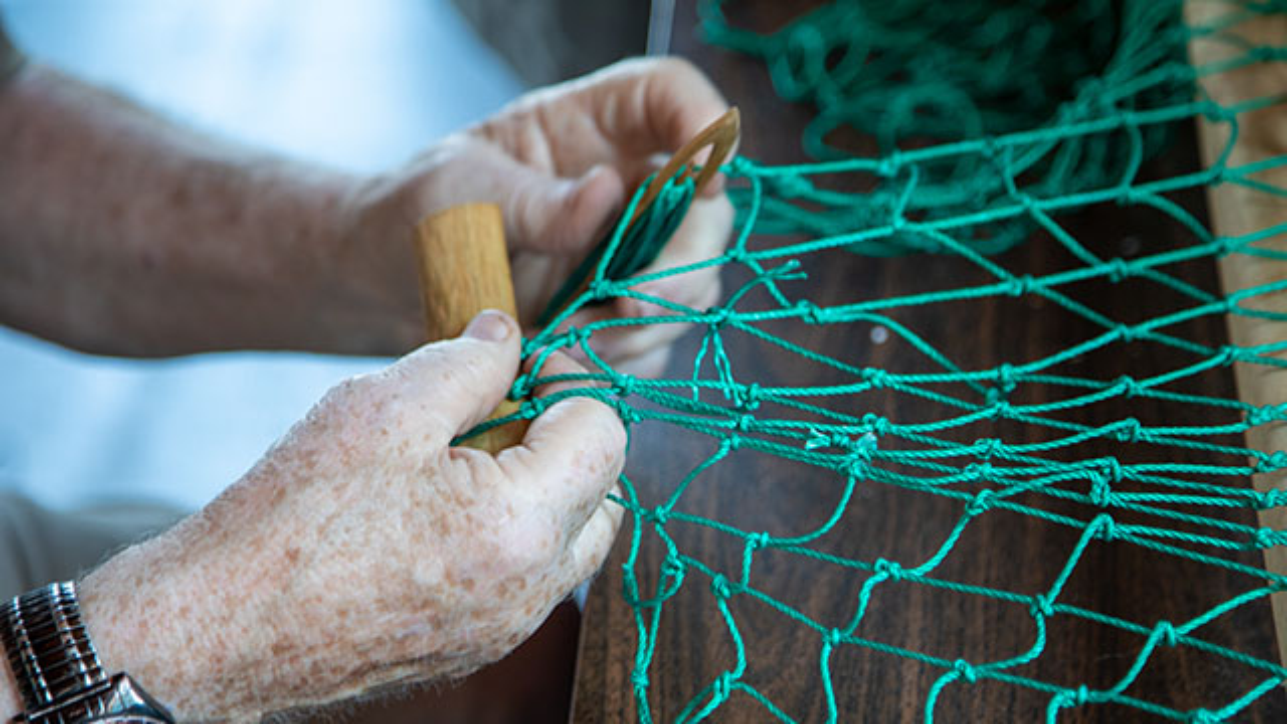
Given 540 mm, is the wooden tool near column 467, row 288 nearer the camera than that? (Y/N)

N

What's the range from the camera to point column 789, row 487?

About 786 mm

Where along the depth axis is point column 379, row 278, counting from the camera?

About 930 mm

How far away from the viewer does point column 889, row 77 sit?

About 975 mm

At what distance from the camera does point column 204, row 188 appear?

About 993 mm

Estimate the distance that separates point column 204, row 188 and the wooden tool near column 467, row 288.

About 306 mm

Not the pixel distance, the real one: how far is point column 379, row 278 from point column 789, row 487?

About 269 mm

